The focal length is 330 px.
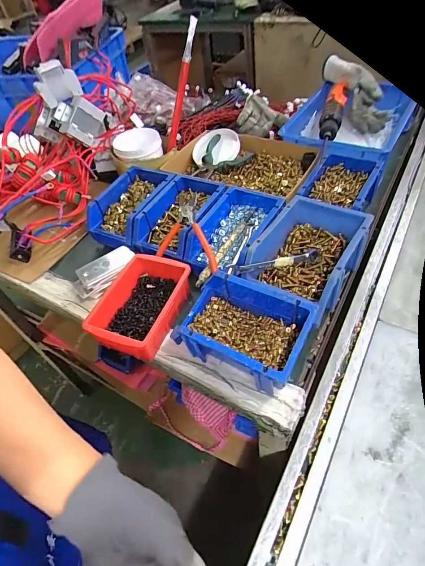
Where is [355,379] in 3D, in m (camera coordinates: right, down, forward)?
(0.185, 0.124, 0.424)

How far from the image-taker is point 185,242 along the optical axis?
492 mm

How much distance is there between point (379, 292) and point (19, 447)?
1.620 ft

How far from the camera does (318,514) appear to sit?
0.342m

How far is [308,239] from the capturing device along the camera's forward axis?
0.515 metres

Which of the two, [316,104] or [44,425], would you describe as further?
[316,104]

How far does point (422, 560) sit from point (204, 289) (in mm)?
363

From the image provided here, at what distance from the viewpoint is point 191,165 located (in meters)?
0.686

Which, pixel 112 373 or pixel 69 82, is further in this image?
pixel 112 373

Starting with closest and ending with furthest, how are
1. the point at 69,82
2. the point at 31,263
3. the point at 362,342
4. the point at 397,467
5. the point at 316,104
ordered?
1. the point at 397,467
2. the point at 362,342
3. the point at 31,263
4. the point at 69,82
5. the point at 316,104

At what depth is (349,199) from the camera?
0.528m

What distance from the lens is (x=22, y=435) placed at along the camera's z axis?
26.1 cm

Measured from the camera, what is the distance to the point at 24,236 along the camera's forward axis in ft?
1.886

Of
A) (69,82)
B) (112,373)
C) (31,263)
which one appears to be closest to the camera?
(31,263)

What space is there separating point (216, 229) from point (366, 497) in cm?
40.1

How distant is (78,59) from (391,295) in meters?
1.004

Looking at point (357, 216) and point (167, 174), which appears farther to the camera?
point (167, 174)

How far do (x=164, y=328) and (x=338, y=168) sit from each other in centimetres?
41.7

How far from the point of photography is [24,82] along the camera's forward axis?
2.995 feet

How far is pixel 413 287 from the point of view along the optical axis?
494 mm

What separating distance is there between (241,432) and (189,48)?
74.0 centimetres

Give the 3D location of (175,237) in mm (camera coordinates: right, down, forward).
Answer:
(-61, -75, 540)

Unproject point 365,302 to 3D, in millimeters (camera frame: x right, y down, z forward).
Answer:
(234, 30, 502)
